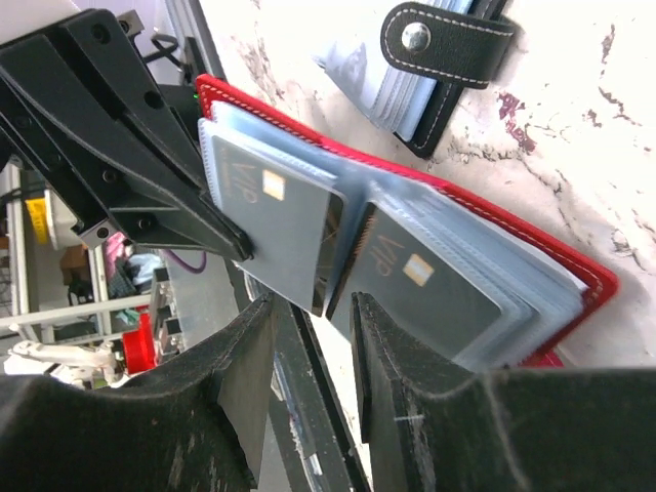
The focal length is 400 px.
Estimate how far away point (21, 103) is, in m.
0.17
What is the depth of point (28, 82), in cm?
15.6
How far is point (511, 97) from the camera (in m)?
0.14
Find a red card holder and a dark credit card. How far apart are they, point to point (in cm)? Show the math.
Red card holder: pixel (602, 282), depth: about 12.0 cm
Dark credit card: pixel (432, 301), depth: about 13.5 cm
Gap across the image: about 4.9 cm
Depth gap = 13.5 - 12.0 = 1.5 cm
Distance = sqrt(gap across the image^2 + depth gap^2) = sqrt(4.9^2 + 1.5^2) = 5.1 cm
